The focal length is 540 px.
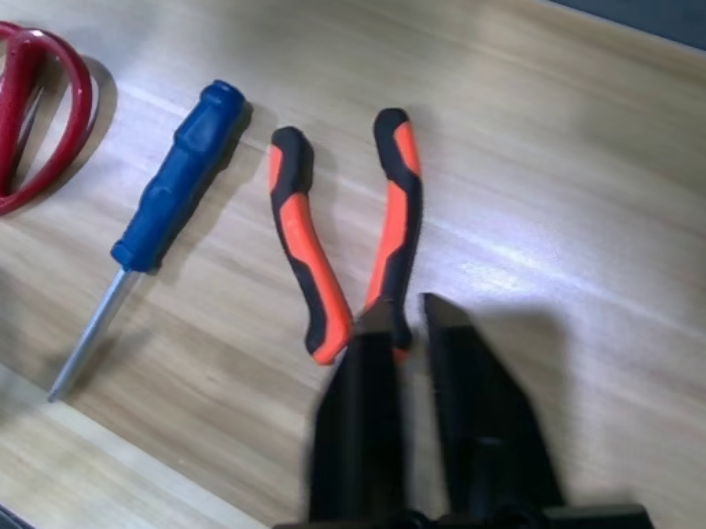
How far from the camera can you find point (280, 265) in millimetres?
227

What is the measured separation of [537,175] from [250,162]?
0.392 feet

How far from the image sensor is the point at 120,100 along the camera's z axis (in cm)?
25.3

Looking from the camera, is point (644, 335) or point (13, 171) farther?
point (13, 171)

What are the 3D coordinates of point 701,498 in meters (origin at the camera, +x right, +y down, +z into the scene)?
(0.122, 0.082, 0.179)

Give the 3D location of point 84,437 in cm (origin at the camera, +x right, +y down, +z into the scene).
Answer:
(-11.6, 7.5, 23.5)

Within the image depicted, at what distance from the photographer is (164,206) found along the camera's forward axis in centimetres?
22.9

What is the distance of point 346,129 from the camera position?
22.7 cm

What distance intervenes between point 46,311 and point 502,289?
20.1 cm

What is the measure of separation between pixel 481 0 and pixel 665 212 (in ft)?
0.363

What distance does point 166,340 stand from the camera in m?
0.234

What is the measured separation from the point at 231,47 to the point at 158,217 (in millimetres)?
82

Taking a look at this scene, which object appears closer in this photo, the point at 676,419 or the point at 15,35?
the point at 676,419

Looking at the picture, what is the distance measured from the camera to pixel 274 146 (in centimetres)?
22.1

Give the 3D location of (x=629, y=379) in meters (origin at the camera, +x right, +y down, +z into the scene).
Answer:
(0.100, 0.042, 0.188)

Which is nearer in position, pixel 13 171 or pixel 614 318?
pixel 614 318

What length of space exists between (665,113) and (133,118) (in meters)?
0.223

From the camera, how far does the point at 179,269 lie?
0.781 ft

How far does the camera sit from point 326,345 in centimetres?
20.7

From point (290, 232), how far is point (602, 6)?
148mm

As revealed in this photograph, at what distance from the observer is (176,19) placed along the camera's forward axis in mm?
250
